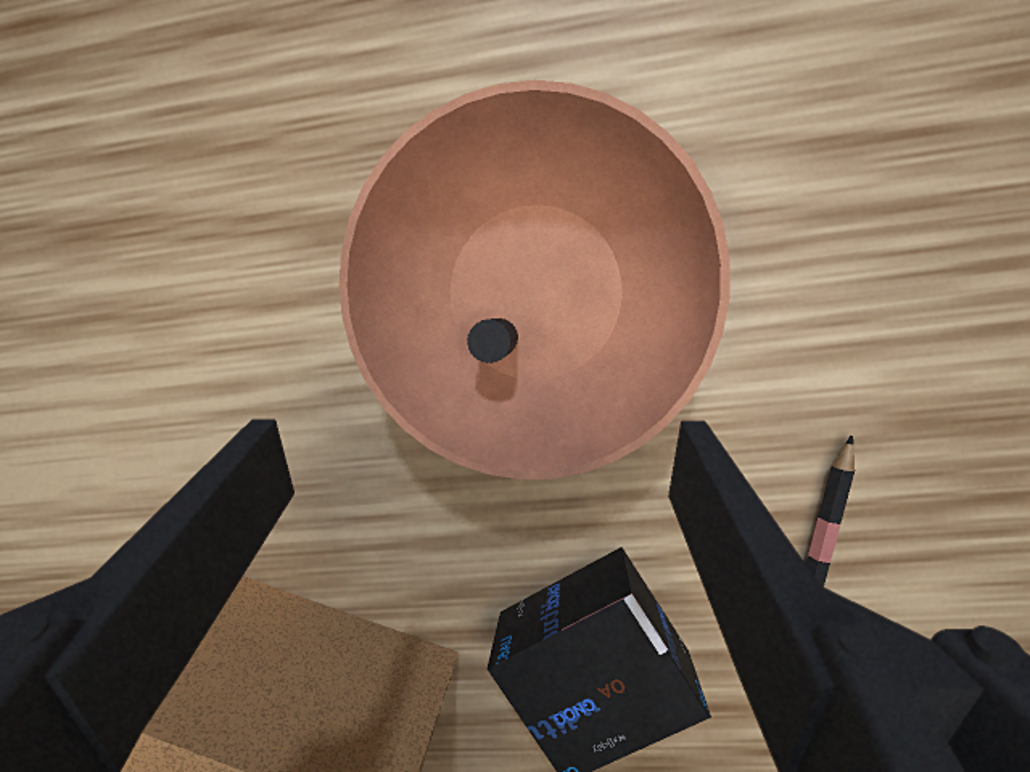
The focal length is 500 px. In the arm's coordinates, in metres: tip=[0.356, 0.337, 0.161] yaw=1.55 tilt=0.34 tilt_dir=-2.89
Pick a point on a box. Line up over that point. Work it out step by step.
Box: pixel (596, 666)
Spot straight below the gripper: (523, 386)
Gap right in the image: about 0.031 m
Gap up in the image: about -0.104 m
Image right, in the arm's axes = (cos(yaw), sin(yaw)) = (cos(1.55), sin(1.55)) = (0.021, 1.000)
Image up, in the arm's axes = (-sin(yaw), cos(yaw)) = (-1.000, 0.021)
Move = gap right * image right + gap up * image up = 0.031 * (0.021, 1.000) + (-0.104) * (-1.000, 0.021) = (0.105, 0.029) m
New position = tip + move = (0.356, 0.337) + (0.105, 0.029) = (0.461, 0.366) m
Distance to move = sqrt(0.105^2 + 0.029^2) = 0.109 m
Already lined up (within 0.02 m)? 0.109 >= 0.02, so no
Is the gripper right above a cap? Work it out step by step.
Cap: pixel (491, 340)
Spot straight below the gripper: (523, 386)
Gap right in the image: about -0.009 m
Gap up in the image: about 0.021 m
Image right, in the arm's axes = (cos(yaw), sin(yaw)) = (cos(1.55), sin(1.55)) = (0.021, 1.000)
Image up, in the arm's axes = (-sin(yaw), cos(yaw)) = (-1.000, 0.021)
Move = gap right * image right + gap up * image up = -0.009 * (0.021, 1.000) + 0.021 * (-1.000, 0.021) = (-0.021, -0.009) m
New position = tip + move = (0.356, 0.337) + (-0.021, -0.009) = (0.335, 0.328) m
Distance to move = sqrt((-0.021)^2 + (-0.009)^2) = 0.023 m
Lined up (within 0.02 m)? 0.023 >= 0.02, so no
